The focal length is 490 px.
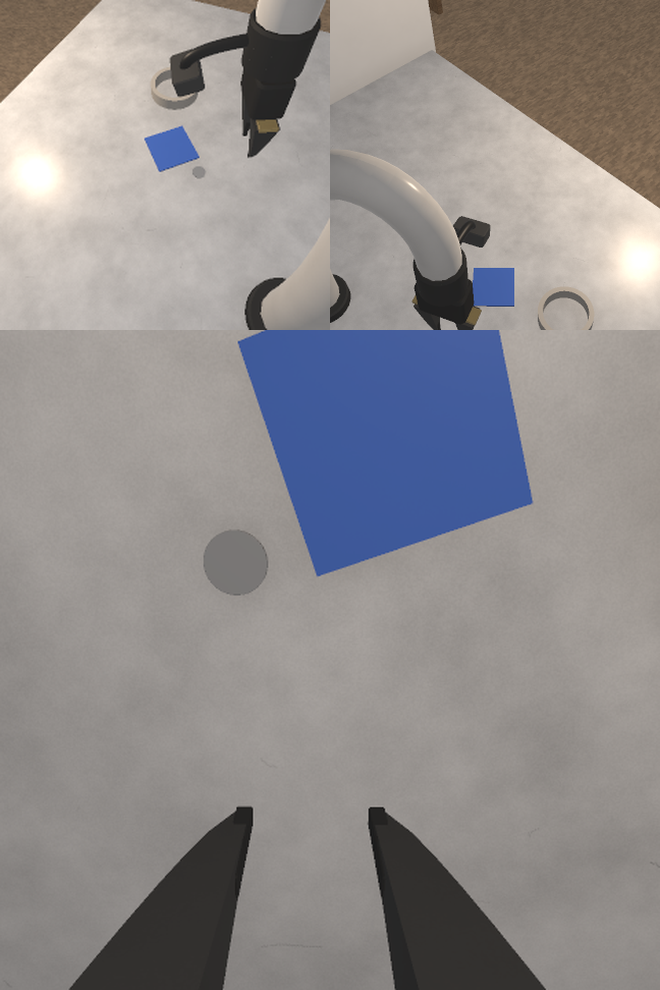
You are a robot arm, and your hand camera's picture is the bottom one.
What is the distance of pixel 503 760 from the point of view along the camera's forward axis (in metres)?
0.194

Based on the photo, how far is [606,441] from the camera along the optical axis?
0.158 m

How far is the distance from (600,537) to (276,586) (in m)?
0.110

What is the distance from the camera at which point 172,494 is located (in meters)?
0.162

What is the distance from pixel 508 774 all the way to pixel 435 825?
3.6 cm

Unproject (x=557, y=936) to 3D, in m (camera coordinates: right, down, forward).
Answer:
(0.101, 0.123, 0.221)

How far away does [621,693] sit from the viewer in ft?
0.608

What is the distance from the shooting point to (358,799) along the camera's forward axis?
19.9cm

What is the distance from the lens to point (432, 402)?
15.1 cm

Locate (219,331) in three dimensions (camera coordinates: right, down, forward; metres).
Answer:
(-0.034, -0.099, 0.147)

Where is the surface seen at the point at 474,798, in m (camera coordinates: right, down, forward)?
(0.058, 0.056, 0.199)

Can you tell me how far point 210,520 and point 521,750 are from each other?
14.3 centimetres

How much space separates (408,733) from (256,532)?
9.4 centimetres

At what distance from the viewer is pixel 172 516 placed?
164 millimetres

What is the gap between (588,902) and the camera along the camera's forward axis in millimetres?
216

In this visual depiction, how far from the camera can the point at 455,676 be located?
183mm

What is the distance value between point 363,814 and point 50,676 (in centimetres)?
13.4
